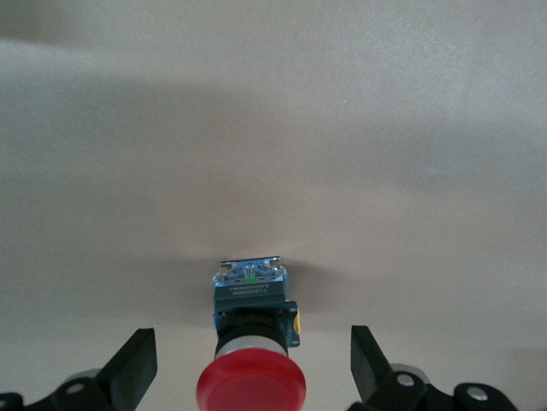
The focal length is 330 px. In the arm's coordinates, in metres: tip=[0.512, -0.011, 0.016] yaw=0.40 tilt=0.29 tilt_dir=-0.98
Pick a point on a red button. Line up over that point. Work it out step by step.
Red button: at (251, 390)
Spot straight below the gripper: (255, 302)
Error right in the image: about 0.000 m
Error up in the image: about 0.022 m (measured in the arm's xy plane; from this camera angle, the point appears below the landing spot)
Image right, in the arm's axes = (cos(yaw), sin(yaw)) = (cos(0.40), sin(0.40)) = (0.921, 0.389)
Image up, in the arm's axes = (-sin(yaw), cos(yaw)) = (-0.389, 0.921)
Move = error right * image right + error up * image up = 0.000 * (0.921, 0.389) + 0.022 * (-0.389, 0.921) = (-0.009, 0.020) m
Target = tip + move = (0.512, -0.011) + (-0.009, 0.020) = (0.503, 0.009) m
Distance to move = sqrt((-0.009)^2 + 0.020^2) = 0.022 m
Lined up before moving (within 0.02 m)? 0.022 >= 0.02, so no
